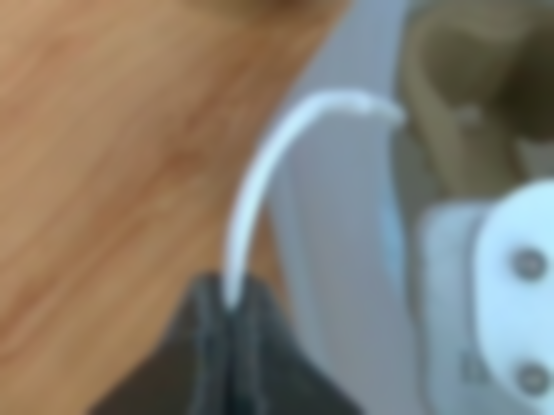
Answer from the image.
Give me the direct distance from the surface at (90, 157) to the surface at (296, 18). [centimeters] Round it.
15

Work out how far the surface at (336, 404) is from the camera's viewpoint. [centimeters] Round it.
9

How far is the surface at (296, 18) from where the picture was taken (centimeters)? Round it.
51

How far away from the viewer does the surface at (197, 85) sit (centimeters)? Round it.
49

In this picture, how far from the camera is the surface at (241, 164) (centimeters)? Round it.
48

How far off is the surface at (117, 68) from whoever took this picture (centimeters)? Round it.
48

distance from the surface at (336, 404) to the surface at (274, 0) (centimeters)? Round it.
44

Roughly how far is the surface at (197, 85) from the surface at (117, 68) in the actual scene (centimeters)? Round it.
4

